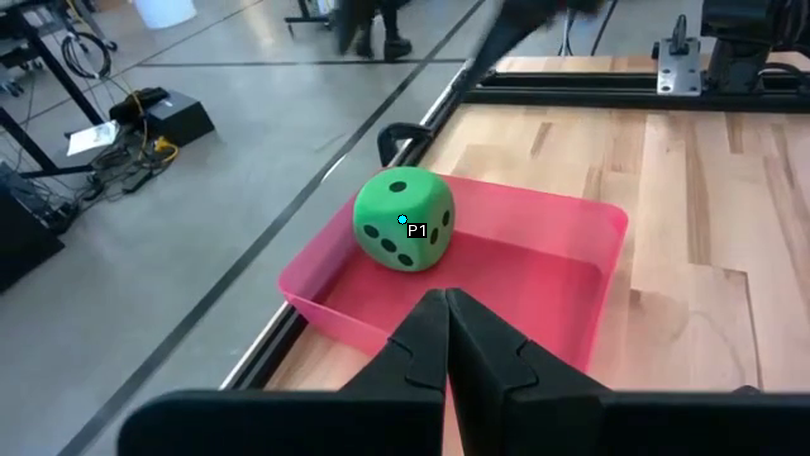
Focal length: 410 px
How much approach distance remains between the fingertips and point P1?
around 0.255 m
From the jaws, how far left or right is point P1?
left by 0.016 m
